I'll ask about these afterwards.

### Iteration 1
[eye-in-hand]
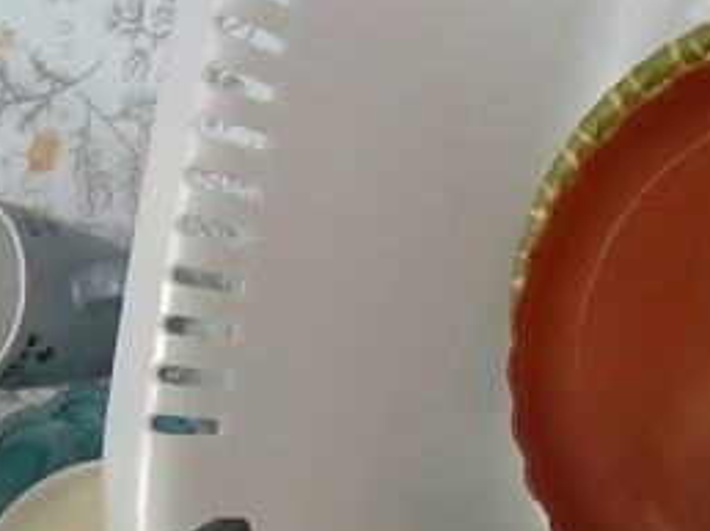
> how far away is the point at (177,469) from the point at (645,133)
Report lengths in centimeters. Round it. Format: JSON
{"estimate_cm": 17}
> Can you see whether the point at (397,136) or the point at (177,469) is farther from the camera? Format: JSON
{"estimate": "point at (397,136)"}
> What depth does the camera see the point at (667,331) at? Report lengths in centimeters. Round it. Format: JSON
{"estimate_cm": 32}

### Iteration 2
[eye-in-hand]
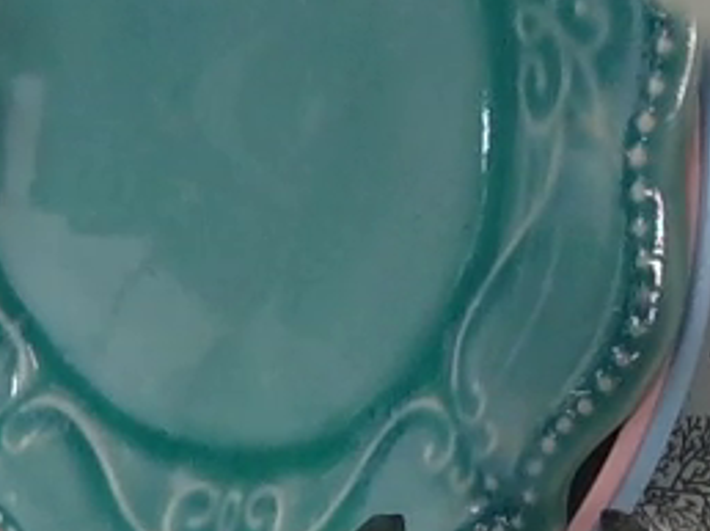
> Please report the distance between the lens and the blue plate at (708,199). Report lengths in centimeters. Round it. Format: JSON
{"estimate_cm": 14}
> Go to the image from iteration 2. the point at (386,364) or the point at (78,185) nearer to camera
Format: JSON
{"estimate": "point at (386,364)"}
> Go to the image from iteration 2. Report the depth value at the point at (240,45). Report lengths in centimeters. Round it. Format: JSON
{"estimate_cm": 20}
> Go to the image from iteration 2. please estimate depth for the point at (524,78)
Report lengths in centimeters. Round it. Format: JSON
{"estimate_cm": 16}
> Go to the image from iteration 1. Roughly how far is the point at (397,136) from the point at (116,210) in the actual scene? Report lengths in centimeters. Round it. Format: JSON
{"estimate_cm": 22}
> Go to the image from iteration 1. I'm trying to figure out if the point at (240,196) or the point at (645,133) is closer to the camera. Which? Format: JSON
{"estimate": "point at (240,196)"}
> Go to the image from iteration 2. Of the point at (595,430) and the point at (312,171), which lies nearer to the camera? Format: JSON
{"estimate": "point at (595,430)"}
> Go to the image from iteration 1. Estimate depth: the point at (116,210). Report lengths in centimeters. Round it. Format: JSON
{"estimate_cm": 50}
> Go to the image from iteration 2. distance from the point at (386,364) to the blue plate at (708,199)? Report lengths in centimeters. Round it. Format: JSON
{"estimate_cm": 7}
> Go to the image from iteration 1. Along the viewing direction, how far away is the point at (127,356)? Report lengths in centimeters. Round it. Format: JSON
{"estimate_cm": 27}
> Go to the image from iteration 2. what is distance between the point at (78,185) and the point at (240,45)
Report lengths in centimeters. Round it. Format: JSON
{"estimate_cm": 5}
